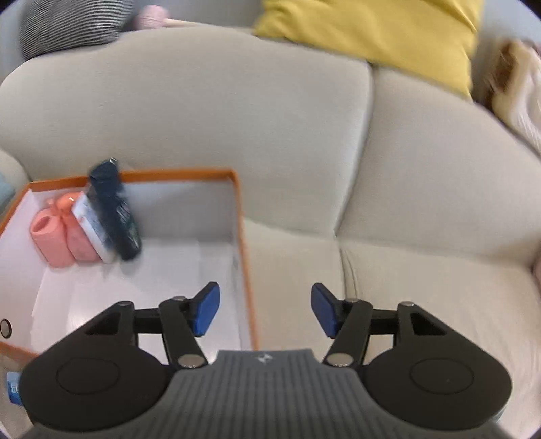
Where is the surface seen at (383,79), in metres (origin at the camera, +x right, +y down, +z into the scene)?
(0.171, -0.225, 0.302)

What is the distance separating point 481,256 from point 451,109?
32.1 centimetres

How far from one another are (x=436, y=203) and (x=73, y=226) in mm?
533

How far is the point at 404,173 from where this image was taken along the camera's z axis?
1.129ft

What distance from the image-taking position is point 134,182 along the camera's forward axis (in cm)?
24.2

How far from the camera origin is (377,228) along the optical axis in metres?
0.396

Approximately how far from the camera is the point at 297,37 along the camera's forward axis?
0.946 ft

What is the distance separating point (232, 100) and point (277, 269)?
9.64 inches

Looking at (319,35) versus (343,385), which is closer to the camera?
(343,385)

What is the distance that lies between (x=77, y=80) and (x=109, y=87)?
0.091 m

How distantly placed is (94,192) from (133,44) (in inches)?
11.47

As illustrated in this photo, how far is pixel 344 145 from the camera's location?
1.111 ft

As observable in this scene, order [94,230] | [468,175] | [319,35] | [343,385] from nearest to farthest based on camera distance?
[343,385] < [94,230] < [319,35] < [468,175]

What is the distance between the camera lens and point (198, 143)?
1.135ft

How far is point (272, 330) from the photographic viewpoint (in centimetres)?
27.1

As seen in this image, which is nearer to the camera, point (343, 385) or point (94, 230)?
point (343, 385)

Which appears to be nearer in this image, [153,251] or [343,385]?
[343,385]

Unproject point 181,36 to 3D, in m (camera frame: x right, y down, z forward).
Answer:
(-0.138, -0.301, 0.290)

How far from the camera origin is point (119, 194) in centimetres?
20.0

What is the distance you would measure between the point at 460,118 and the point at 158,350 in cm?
54.5

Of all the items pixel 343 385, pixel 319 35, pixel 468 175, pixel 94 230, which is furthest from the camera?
pixel 468 175

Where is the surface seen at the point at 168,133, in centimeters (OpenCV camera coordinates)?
(-15.3, -14.4, 34.0)

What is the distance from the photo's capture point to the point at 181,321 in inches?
2.91
